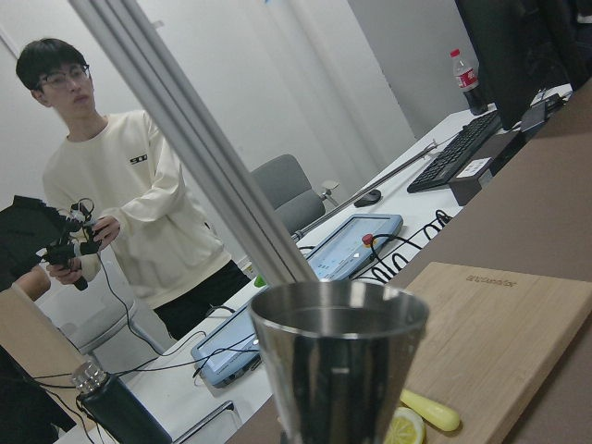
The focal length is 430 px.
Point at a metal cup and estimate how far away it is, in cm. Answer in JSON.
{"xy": [339, 339], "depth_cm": 18.7}
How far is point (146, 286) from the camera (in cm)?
145.3
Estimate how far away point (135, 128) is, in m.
1.431
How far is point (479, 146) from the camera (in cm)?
126.9
